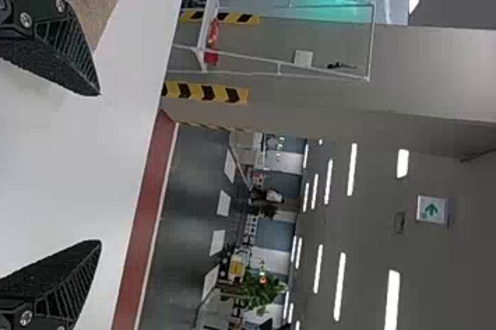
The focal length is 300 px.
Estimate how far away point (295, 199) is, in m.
13.761
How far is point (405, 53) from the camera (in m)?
2.127
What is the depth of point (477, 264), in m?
2.366
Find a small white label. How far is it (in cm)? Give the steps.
Pixel: (432, 206)
Endpoints: (418, 208), (445, 212)
Span in the image = sqrt((445 - 418)**2 + (212 - 208)**2) = 27 px
Actual span ~ 23.3 cm
Distance = focal length * actual span / span in the image = 300 * 23.3 / 27 = 258.9 cm
